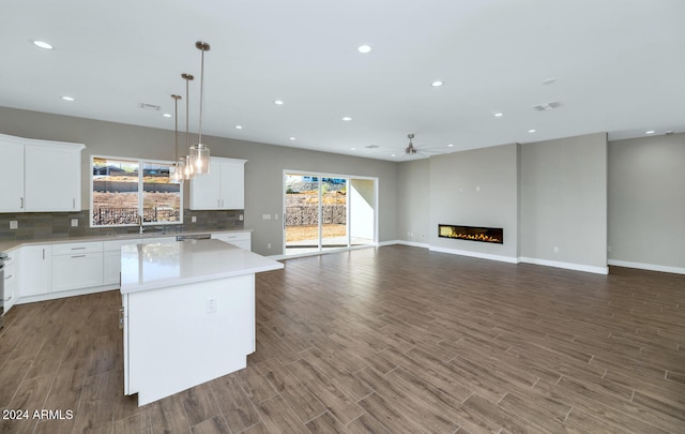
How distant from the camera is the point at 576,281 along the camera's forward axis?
529 centimetres

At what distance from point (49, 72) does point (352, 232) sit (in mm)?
7279

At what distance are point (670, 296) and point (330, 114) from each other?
6073mm

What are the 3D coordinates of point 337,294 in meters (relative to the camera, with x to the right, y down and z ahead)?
(-0.08, 1.23, 4.54)

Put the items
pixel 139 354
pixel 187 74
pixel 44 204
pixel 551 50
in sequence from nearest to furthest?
pixel 139 354, pixel 551 50, pixel 187 74, pixel 44 204

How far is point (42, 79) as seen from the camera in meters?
3.38

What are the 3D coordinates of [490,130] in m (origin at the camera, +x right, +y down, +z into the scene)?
(2.91, -1.70, 5.61)

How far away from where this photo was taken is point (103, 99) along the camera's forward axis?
399cm

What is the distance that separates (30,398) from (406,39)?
4.09m

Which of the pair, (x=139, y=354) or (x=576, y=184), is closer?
(x=139, y=354)

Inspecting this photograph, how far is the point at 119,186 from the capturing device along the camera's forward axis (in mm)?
5188

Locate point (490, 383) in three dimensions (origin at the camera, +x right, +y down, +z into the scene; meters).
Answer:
(1.20, 1.34, 2.31)

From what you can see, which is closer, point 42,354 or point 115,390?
point 115,390

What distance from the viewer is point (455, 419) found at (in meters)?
1.92

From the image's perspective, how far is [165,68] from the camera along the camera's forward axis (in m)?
3.08

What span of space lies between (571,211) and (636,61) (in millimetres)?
4168

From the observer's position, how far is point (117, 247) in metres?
4.62

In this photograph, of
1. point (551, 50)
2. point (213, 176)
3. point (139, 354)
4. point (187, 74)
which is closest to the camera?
point (139, 354)

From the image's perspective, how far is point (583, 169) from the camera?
6035 millimetres

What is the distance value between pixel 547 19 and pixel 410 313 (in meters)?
3.28

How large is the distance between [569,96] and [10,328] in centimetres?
748

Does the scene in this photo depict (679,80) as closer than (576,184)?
Yes

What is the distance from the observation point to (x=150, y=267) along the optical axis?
8.00ft
